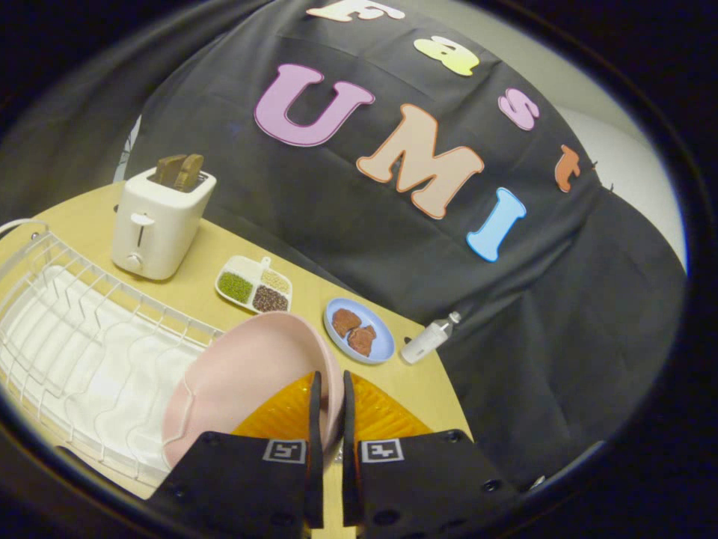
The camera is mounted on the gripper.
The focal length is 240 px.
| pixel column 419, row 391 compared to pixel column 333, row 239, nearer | Pixel column 419, row 391. |
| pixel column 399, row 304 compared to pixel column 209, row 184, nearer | Pixel column 209, row 184. |
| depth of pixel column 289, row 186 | 67.1cm. |
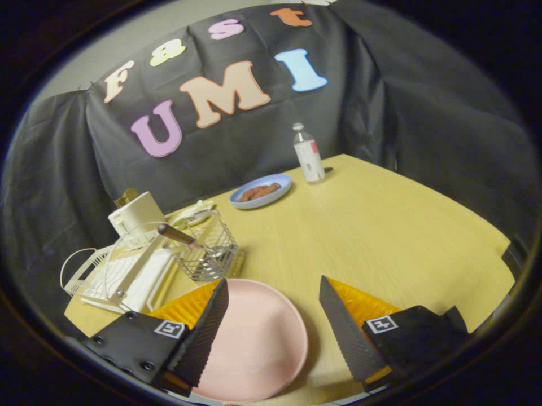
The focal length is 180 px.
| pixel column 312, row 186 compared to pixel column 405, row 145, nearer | Pixel column 312, row 186. |
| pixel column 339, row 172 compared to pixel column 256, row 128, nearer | Pixel column 339, row 172. |
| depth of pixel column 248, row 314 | 19.4cm. |
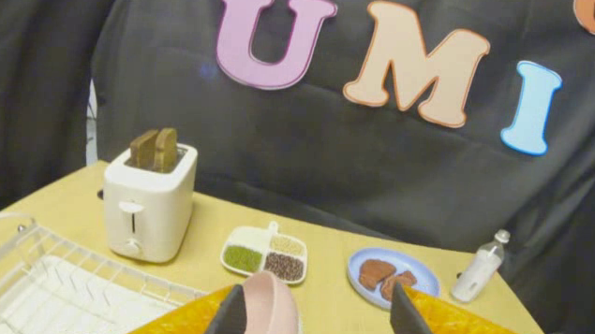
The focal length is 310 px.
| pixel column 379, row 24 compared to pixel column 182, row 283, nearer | Pixel column 182, row 283. |
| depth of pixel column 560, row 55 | 61.3cm. |
